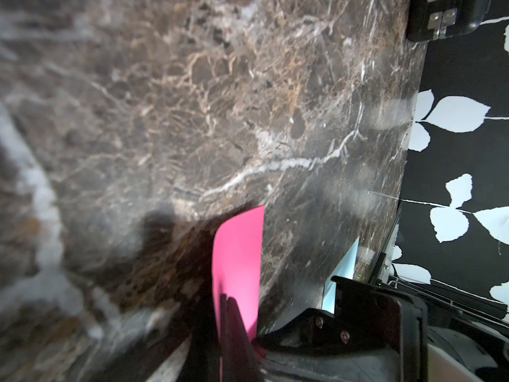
<question>how far are the fingertips from the pink paper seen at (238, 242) (inches)? Leave out the unit.</question>
<answer>1.1</answer>
<question>What's the planar correction from the current tool axis to the black case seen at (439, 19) (inches)?</question>
<answer>right: 9.7, then up: 5.4</answer>
<question>Let me know the depth of the black case. [inches] Leave out the unit.</question>
<answer>9.5</answer>
